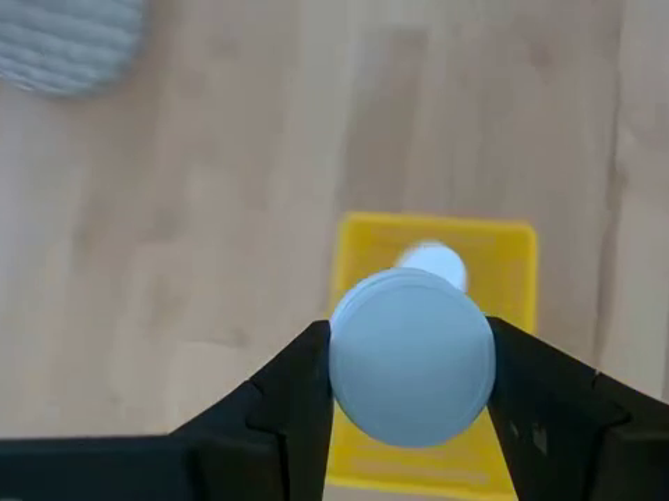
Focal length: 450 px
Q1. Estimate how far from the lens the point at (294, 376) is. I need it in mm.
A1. It's 76 mm away.

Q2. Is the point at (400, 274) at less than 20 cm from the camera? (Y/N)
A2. Y

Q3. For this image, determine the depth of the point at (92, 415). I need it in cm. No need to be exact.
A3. Depth: 32 cm.

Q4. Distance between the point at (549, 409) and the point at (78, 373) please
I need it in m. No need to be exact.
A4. Somewhere around 0.34 m.

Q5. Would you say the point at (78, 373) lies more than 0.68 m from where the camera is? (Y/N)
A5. N

